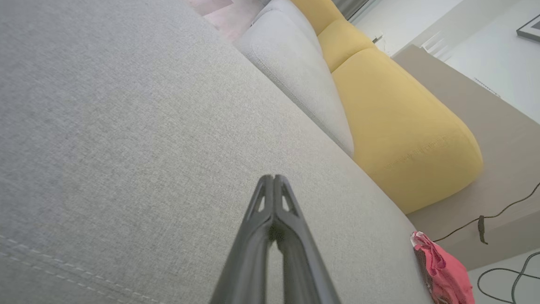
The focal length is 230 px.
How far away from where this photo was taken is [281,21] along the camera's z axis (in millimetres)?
1212

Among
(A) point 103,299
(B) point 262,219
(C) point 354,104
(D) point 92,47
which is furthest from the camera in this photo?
(C) point 354,104

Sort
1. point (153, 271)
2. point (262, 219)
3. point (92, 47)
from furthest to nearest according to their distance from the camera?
point (92, 47), point (153, 271), point (262, 219)

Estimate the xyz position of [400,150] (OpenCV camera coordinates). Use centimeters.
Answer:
(45.6, -0.6, 78.9)

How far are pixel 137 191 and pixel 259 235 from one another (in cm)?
14.2

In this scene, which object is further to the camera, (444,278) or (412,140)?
(412,140)

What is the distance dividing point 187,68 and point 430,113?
2.788ft

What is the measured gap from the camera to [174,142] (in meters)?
0.216

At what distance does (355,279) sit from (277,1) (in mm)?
2215

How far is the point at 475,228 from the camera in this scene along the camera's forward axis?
0.738 metres

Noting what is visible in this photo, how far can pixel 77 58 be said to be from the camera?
19.5cm

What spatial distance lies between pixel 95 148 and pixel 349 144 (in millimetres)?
815

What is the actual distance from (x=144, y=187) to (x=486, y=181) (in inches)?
43.06

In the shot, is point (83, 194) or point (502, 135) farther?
point (502, 135)

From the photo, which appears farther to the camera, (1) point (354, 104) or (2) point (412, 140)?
(1) point (354, 104)

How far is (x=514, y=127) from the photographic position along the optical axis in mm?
841

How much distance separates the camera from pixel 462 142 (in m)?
0.724

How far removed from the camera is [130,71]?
0.227m

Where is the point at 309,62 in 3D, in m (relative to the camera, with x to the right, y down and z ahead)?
(0.167, -0.380, 0.990)

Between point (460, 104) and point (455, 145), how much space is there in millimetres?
545

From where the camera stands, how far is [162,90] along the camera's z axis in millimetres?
241

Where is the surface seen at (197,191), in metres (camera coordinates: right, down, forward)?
(-0.066, 0.037, 0.207)

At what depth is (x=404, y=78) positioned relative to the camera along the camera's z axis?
108.3cm
